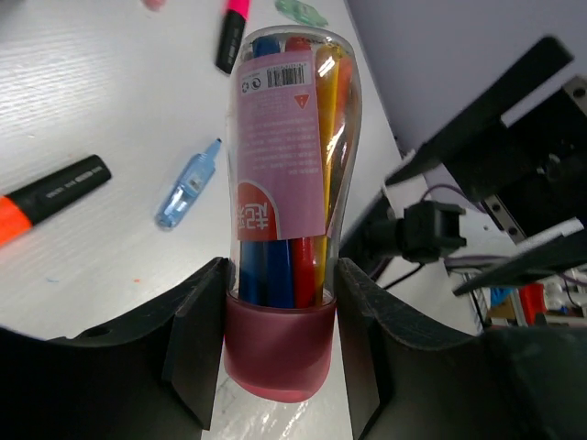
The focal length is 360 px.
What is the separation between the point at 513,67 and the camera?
212 millimetres

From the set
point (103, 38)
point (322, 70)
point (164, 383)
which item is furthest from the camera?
point (103, 38)

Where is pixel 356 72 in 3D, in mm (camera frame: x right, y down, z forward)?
(22, -56, 131)

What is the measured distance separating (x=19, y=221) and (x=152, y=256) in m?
0.107

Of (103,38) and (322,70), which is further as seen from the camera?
(103,38)

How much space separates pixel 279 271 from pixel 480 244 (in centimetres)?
45.7

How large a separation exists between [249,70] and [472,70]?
68.5cm

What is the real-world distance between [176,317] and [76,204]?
0.252 m

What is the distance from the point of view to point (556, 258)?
7.87 inches

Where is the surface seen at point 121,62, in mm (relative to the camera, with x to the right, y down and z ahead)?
(-160, -149, 326)

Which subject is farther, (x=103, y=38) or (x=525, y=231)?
(x=103, y=38)

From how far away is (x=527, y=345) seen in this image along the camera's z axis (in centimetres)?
3.3

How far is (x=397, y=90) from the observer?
74.9cm

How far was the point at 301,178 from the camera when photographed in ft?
0.381

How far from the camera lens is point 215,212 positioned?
0.387 meters

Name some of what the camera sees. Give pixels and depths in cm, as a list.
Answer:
- tube (286, 156): 11.5 cm

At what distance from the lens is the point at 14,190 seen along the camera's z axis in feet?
0.840

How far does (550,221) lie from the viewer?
23.2 cm
